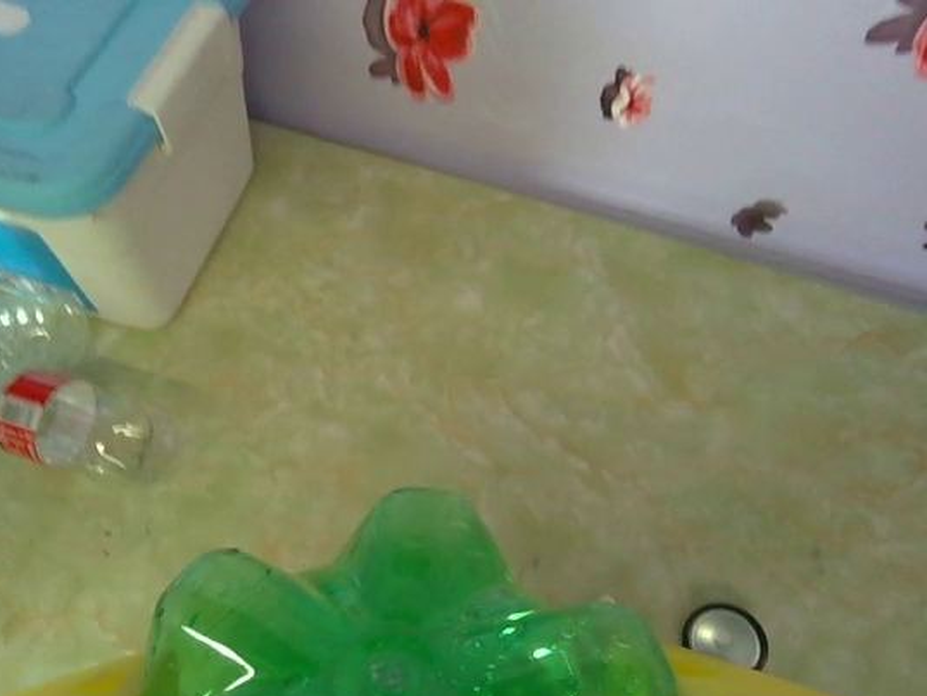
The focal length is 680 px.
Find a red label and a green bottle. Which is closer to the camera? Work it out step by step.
Red label: pixel (23, 401), depth ~ 42.6 cm
Green bottle: pixel (387, 689), depth ~ 6.8 cm
Depths: 6.8 < 42.6
Closer to the camera: green bottle
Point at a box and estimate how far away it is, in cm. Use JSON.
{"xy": [61, 145], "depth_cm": 35.5}
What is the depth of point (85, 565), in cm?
44.2
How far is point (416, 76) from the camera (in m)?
0.529
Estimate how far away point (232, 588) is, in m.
0.077
